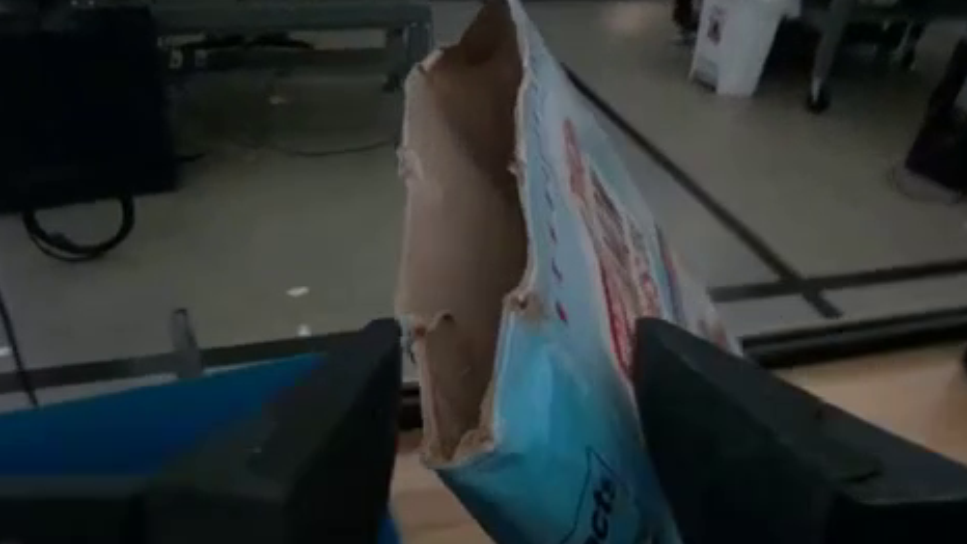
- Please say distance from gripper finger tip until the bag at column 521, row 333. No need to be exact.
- 2 centimetres.
